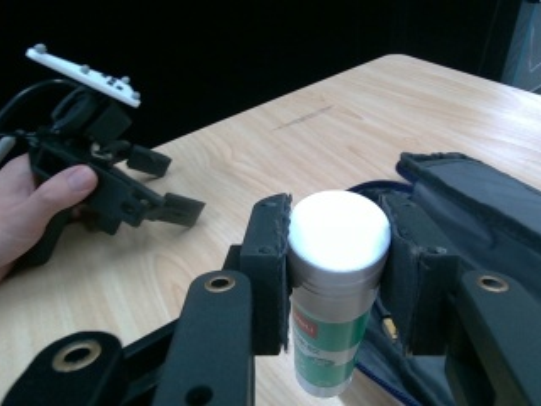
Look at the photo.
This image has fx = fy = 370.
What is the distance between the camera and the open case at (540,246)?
~20.6 cm

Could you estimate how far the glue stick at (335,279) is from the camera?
~8.2 cm

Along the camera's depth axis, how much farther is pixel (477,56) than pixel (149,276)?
~84.4 cm

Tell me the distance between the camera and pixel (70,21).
~79.3 cm

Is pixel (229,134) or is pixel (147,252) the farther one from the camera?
pixel (229,134)

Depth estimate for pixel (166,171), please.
~41.5 cm

